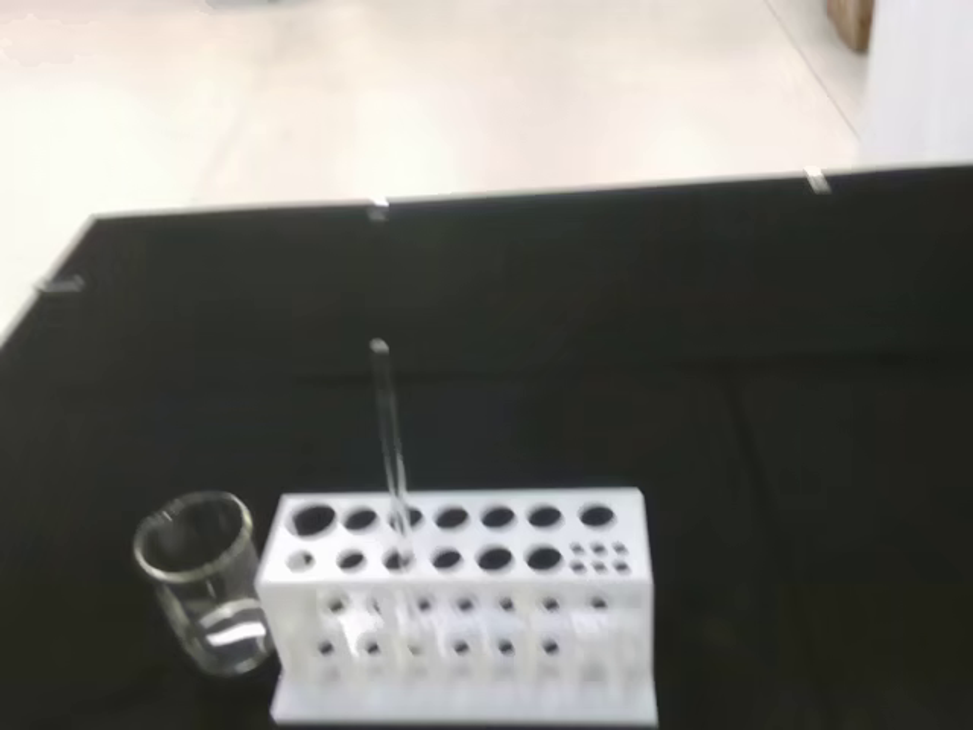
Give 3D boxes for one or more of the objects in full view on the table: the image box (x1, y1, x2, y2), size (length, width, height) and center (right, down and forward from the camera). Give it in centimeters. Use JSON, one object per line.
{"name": "clear glass beaker", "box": [134, 491, 274, 677], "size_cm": [6.7, 6.6, 9.8], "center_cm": [-17.4, 14.1, 59.3]}

